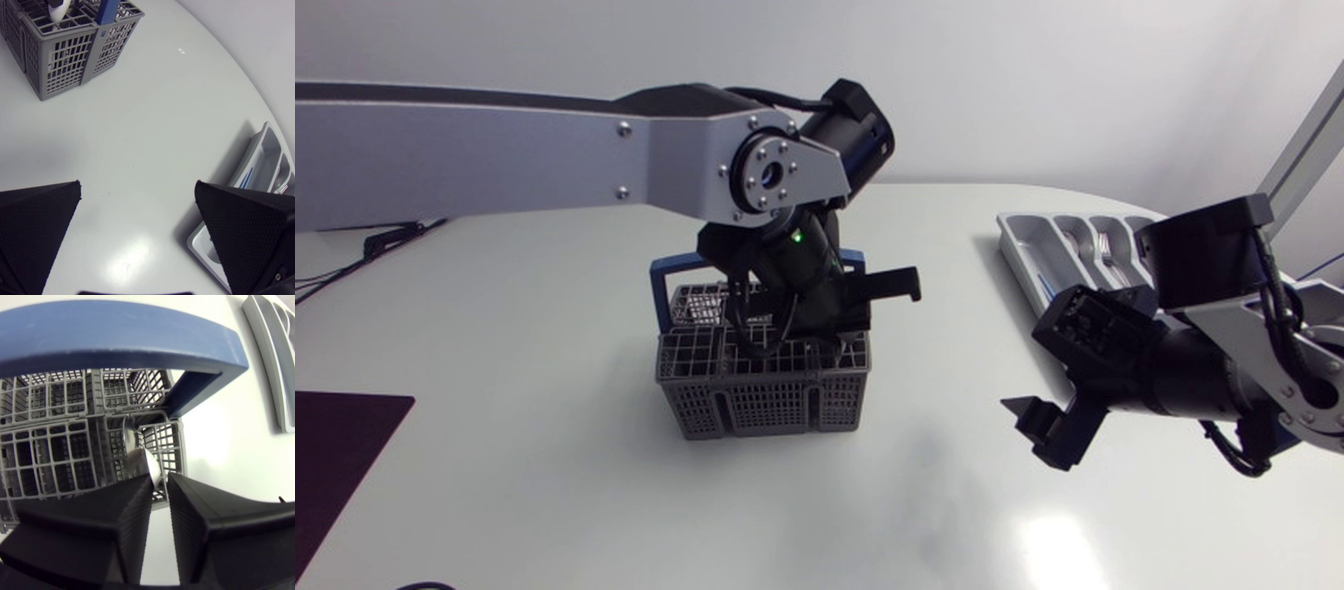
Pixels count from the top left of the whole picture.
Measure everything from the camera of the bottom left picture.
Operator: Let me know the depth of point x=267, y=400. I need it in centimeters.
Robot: Roughly 32.1 centimeters.
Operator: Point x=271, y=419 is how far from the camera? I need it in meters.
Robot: Roughly 0.319 meters.
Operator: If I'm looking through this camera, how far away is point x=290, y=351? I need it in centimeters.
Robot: Roughly 29.7 centimeters.
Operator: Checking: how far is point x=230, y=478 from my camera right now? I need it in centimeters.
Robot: Roughly 28.4 centimeters.
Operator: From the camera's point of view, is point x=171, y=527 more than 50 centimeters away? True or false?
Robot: False.
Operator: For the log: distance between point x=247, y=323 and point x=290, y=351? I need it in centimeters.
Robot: Roughly 12.6 centimeters.
